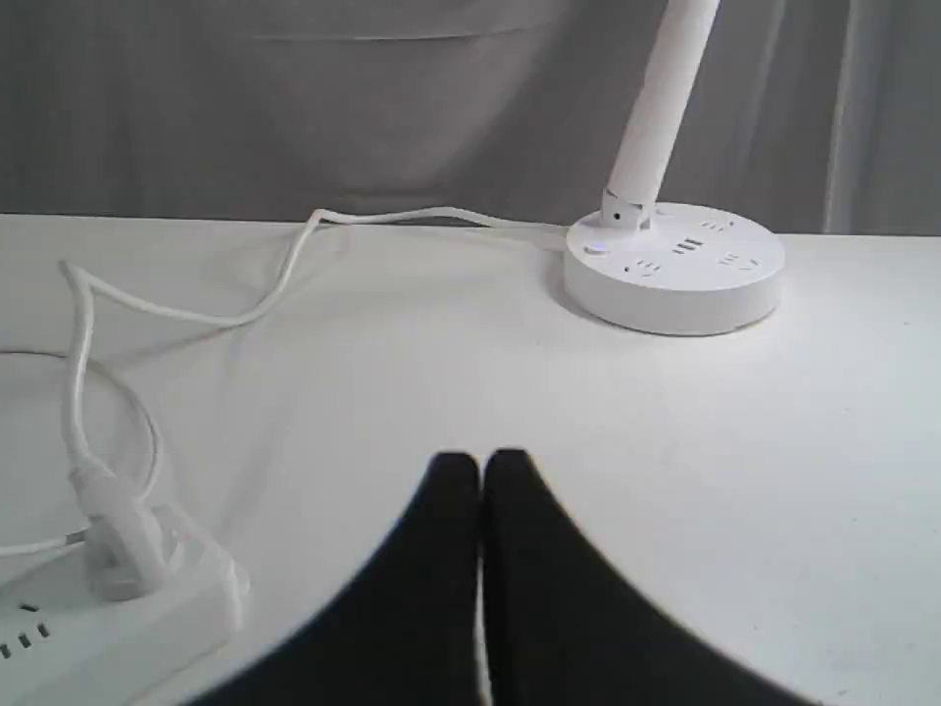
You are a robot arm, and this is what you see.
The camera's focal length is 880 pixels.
the white plug at (119, 540) left-right relation to gripper ... left
the white plug at (119, 540) approach depth from fingertips ... 176 millimetres
the white plug at (119, 540) vertical offset from gripper line, end-effector frame ... down: 126 millimetres
